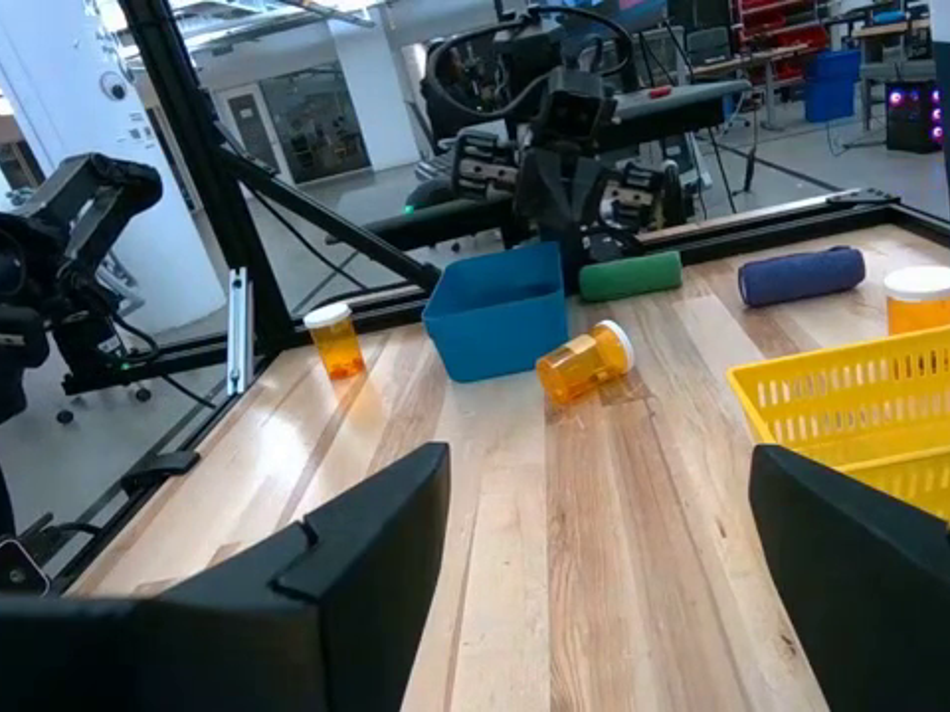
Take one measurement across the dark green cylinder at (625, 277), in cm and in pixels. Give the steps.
True span ≈ 11.0 cm
Edges: (580, 286), (681, 267)
Apparent span = √((681 − 580)² + (286 − 267)²) = 103 px
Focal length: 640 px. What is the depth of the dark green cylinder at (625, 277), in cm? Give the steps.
Depth = focal length × true span / apparent span = 640 × 11.0 / 103 = 68.3 cm
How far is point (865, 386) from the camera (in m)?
0.37
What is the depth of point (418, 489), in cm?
8.6
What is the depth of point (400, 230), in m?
1.13
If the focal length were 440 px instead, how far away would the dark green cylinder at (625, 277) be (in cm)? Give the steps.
Depth = focal length × true span / apparent span = 440 × 11.0 / 103 = 47.0 cm
